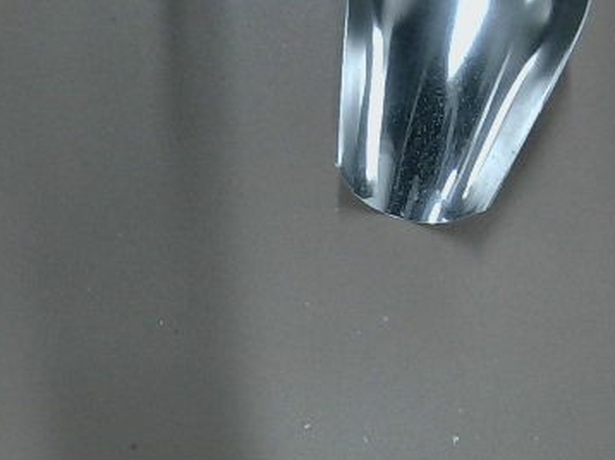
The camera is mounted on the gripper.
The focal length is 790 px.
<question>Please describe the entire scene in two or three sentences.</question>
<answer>A polished metal piece shaped like a scoop enters from the top right, with bright reflections along its curved sides and small specks on its inner face. Beneath it lies a mostly bare, dull grey-brown surface dotted with a few tiny pale specks. A soft, darker vertical band runs down the left part of the surface.</answer>
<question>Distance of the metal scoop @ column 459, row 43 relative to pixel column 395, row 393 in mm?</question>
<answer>155 millimetres.</answer>
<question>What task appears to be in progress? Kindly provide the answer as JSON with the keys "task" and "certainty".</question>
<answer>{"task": "possibly scooping with a metal scoop, although no material to be scooped is clearly visible", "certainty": "low"}</answer>
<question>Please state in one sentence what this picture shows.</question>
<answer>The picture shows a shiny, curved metal scoop extending from the upper edge over a plain grey-brown surface.</answer>
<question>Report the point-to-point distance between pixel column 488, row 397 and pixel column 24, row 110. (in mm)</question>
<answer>245 millimetres.</answer>
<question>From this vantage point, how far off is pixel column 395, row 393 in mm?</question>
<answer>354 millimetres.</answer>
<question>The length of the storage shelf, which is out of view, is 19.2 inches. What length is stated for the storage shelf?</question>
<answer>19.2 inches</answer>
